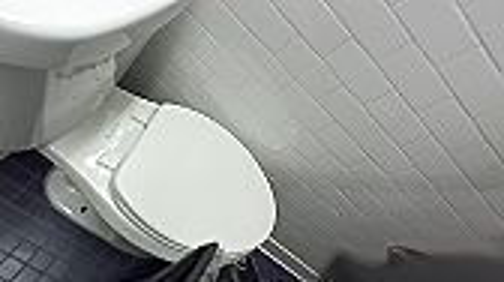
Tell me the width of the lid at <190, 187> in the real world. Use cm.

approx. 40.2 cm

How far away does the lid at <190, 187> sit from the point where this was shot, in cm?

approx. 64.8 cm

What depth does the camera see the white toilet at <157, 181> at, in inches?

approx. 23.7 in

